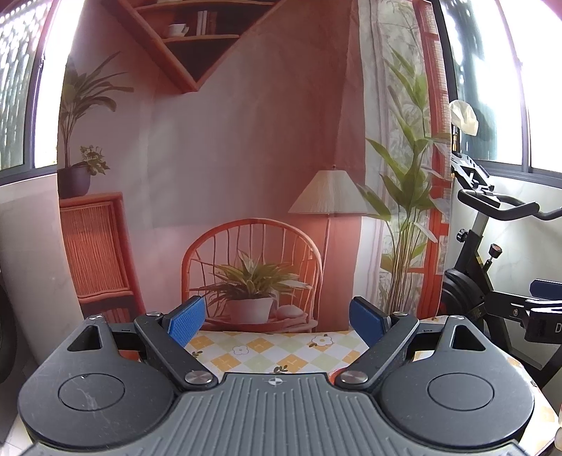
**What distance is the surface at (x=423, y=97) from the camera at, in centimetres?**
73.5 cm.

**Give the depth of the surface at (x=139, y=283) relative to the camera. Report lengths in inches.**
26.4 in.

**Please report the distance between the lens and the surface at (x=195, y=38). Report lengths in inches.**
21.1 in.

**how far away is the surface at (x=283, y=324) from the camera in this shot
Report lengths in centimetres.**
81.3 cm.

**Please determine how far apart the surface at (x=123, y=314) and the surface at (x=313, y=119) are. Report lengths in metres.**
0.800 m.

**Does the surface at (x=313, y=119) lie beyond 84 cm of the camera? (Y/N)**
N.

